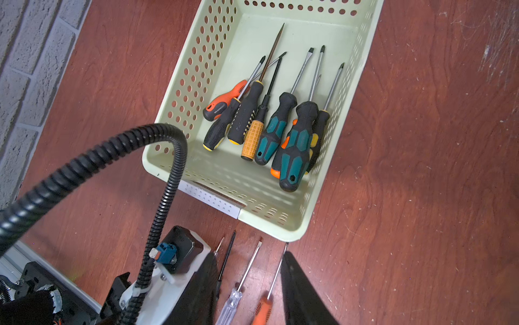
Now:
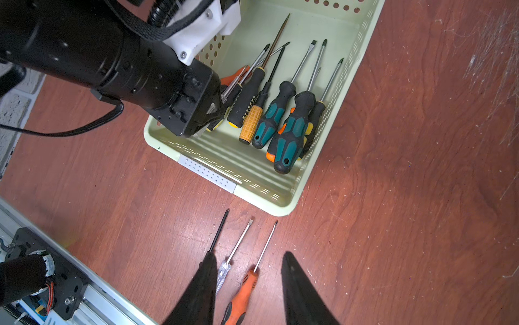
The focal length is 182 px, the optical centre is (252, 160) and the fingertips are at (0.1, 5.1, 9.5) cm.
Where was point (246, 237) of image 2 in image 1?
[256, 260]
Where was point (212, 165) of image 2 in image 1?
[214, 186]
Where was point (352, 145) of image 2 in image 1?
[362, 153]
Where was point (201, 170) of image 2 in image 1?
[202, 196]
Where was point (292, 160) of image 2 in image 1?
[299, 176]
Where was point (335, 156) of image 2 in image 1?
[345, 166]
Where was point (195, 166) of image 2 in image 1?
[196, 192]
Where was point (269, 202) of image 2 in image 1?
[278, 226]
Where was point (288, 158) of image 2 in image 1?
[294, 175]
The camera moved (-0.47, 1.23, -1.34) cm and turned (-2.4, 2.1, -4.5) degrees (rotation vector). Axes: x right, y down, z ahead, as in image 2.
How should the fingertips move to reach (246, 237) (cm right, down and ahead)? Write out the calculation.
In image 1: (256, 260)
Lens distortion: small
Corrected for the turn = (256, 260) rotated by (2.4, -2.1, 4.5) degrees = (242, 250)
Parallax in y = 250 - 237 = 13 px
Pixels from centre = 250 - 160 = 90 px
Depth = (focal length * move down - pixels from centre * move ahead) / parallax = (182 * 1.23 - 90 * (-1.34)) / 13 = (223.86 - (-120.6)) / 13 = 344.46 / 13 = 26.5 cm
Right of the camera ~ -0.9 cm
Down from the camera ~ 10.4 cm
From the fingertips = (right, down, depth) - fingertips = (-0.9, 10.4, 26.5) - (0.1, 5.1, 9.5) = (-1.0, 5.3, 17.0) cm
Would the fingertips close on that exact spot? no
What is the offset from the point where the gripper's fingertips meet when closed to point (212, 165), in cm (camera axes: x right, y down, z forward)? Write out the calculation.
In image 1: (214, 186)
Lens distortion: small, but non-square pixels can throw off triangulation
Estimated depth ~ 24.9 cm
Right of the camera = (x - centre x) * depth / focal length = (212 - 252) * 24.9 / 182 = -5.5 cm
Down from the camera = (y - centre y) * depth / focal length = (165 - 160) * 24.9 / 182 = 0.7 cm
From the fingertips = (right, down, depth) - fingertips = (-5.5, 0.7, 24.9) - (0.1, 5.1, 9.5) = (-5.6, -4.4, 15.4) cm
Would the fingertips close on that exact spot? no
